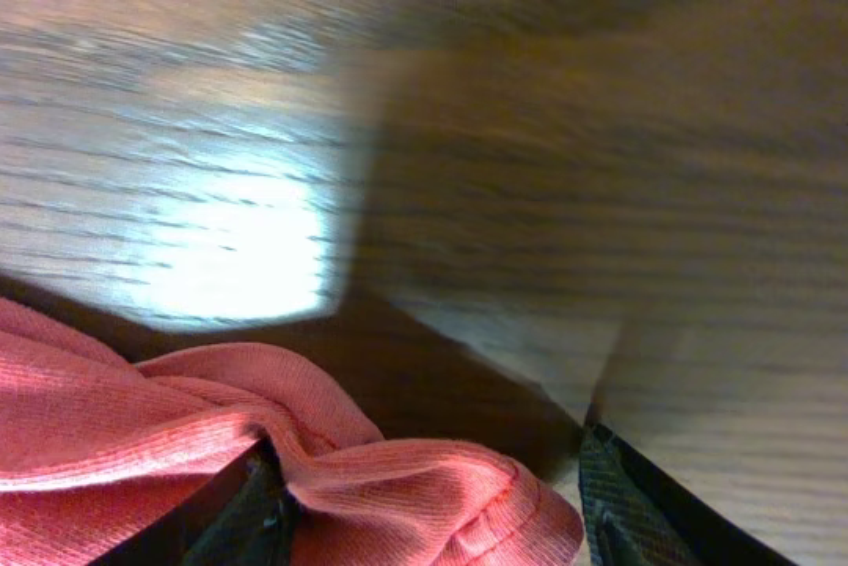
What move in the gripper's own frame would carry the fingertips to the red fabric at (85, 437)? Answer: left: 5.8 centimetres, up: 1.3 centimetres, back: 0.7 centimetres
